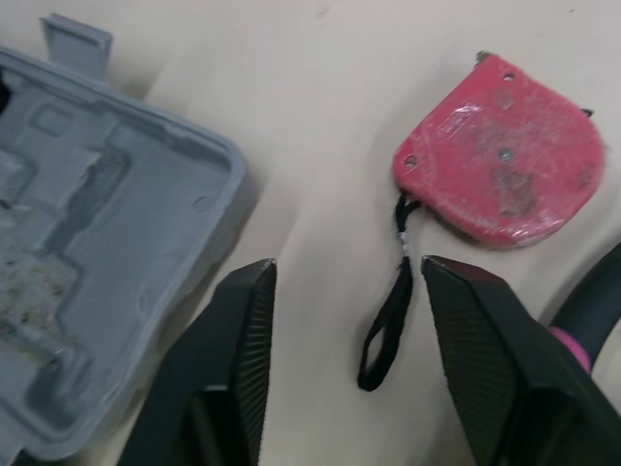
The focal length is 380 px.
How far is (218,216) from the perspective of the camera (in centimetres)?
13.6

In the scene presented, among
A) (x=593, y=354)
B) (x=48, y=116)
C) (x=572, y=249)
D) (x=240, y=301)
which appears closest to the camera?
(x=240, y=301)

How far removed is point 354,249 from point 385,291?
0.81 inches

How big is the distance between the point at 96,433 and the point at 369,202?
126 mm

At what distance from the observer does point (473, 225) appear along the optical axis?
124mm

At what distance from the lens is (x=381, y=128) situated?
0.163 meters

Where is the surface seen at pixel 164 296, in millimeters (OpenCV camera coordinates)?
(-51, 21, 130)

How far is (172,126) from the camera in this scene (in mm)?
162

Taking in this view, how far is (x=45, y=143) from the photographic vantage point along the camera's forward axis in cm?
18.6

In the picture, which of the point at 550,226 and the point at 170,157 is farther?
the point at 170,157

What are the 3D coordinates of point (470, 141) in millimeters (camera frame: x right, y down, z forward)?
(55, -33, 132)

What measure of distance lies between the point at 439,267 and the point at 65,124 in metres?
0.191

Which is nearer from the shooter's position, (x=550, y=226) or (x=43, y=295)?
(x=550, y=226)

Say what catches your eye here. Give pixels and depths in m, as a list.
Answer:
- pink tape measure (500, 175): 0.126 m

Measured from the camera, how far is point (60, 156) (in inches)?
7.01

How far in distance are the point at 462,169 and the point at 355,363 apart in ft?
0.256

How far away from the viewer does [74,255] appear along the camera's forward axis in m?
0.170

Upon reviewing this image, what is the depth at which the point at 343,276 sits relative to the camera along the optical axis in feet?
0.486
